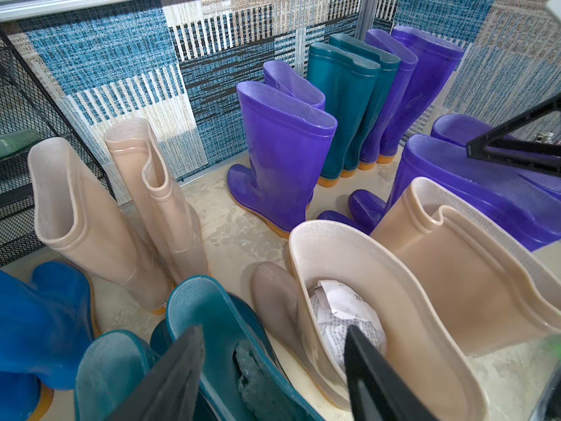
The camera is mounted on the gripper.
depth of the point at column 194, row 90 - 53.2 centimetres
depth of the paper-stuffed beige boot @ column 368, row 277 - 22.3 centimetres
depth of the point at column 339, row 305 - 23.2 centimetres
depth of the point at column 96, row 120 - 44.5 centimetres
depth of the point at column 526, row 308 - 17.9 centimetres
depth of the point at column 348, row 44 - 46.9 centimetres
